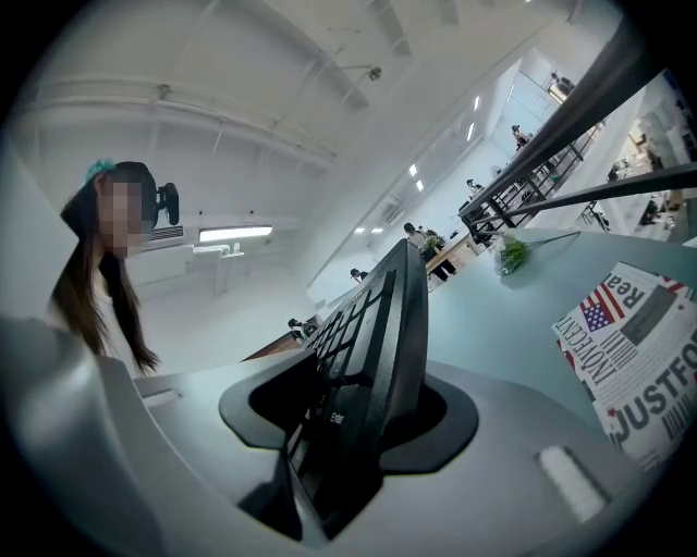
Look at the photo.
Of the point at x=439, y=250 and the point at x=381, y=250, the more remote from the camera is the point at x=381, y=250.
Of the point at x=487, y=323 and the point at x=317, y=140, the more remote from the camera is the point at x=317, y=140.
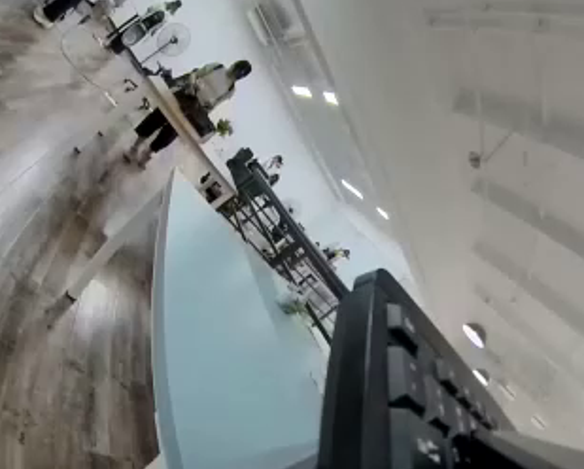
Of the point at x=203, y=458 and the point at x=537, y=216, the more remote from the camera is the point at x=537, y=216.
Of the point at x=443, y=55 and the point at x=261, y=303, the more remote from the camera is the point at x=443, y=55.
